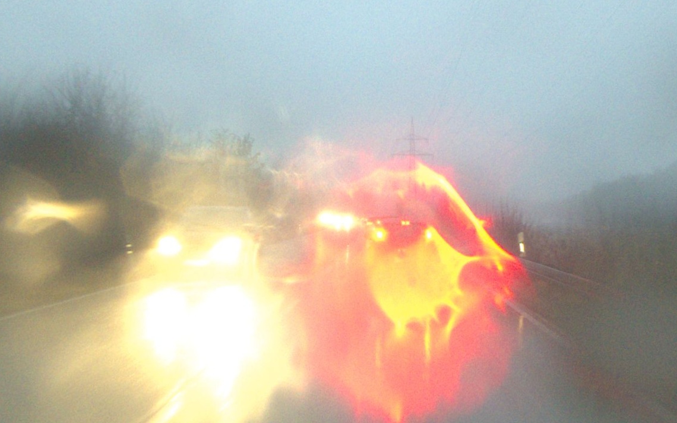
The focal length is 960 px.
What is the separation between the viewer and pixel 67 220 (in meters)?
31.4

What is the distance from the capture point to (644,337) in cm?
1139

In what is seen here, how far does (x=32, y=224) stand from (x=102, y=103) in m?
11.5

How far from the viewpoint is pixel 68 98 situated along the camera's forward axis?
129ft

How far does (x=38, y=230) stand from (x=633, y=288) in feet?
67.4

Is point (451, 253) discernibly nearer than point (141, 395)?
No

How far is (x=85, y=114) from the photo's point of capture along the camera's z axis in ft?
127

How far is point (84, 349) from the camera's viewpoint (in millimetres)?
11102

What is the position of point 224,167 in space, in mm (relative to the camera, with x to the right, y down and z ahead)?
(-5451, -2018, 46641)

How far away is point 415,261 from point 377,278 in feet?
3.10

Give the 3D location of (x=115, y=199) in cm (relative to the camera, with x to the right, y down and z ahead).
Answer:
(-833, -42, 3672)

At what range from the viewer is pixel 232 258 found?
22980 millimetres

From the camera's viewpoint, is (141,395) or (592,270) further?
(592,270)

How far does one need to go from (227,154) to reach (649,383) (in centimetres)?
3885

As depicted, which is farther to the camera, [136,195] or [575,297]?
[136,195]

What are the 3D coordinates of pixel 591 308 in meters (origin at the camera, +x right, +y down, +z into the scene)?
(4.23, 1.55, 15.80)

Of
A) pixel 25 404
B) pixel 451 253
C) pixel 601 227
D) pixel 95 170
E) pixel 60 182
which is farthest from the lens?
pixel 95 170

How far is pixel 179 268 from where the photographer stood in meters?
22.9

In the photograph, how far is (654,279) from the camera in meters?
12.2

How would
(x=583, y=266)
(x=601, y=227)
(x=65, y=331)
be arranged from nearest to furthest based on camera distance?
(x=65, y=331) → (x=601, y=227) → (x=583, y=266)

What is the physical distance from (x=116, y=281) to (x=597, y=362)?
43.0ft

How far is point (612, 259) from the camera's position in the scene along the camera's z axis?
14.4 metres

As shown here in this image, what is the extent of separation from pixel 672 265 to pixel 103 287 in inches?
470
